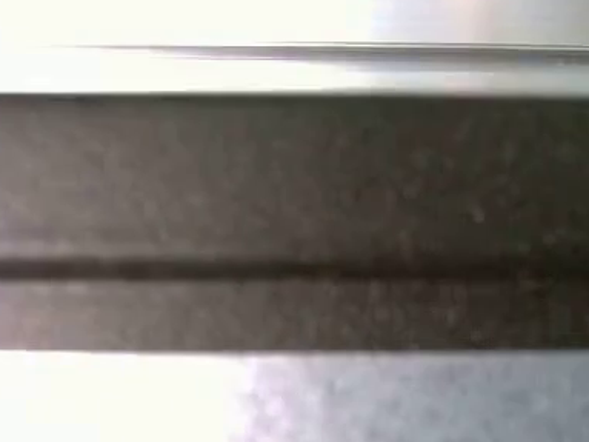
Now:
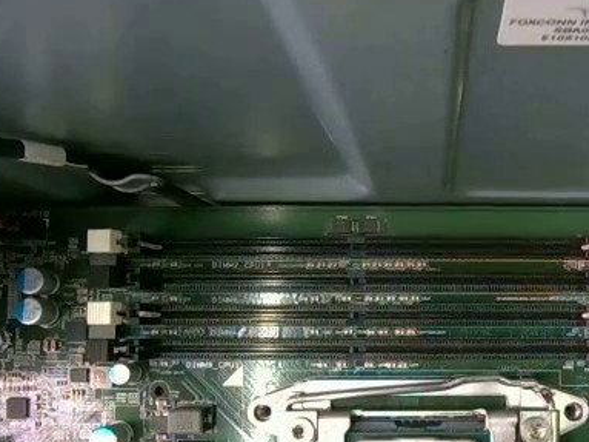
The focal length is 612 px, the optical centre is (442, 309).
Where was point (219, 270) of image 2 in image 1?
hidden
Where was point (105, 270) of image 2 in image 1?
hidden
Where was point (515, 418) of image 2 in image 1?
out of view
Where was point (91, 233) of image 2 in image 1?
hidden
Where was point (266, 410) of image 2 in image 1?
out of view
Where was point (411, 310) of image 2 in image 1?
out of view
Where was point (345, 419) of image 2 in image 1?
out of view
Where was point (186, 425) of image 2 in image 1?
out of view
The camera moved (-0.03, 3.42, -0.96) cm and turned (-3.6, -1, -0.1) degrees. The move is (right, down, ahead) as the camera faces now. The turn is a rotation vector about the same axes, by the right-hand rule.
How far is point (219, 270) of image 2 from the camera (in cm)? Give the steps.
Match in image 1: hidden, so can't triangulate
Depth by eye ≈ 18.4 cm
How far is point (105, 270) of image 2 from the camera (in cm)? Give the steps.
Match in image 1: hidden, so can't triangulate
Depth by eye ≈ 16.8 cm
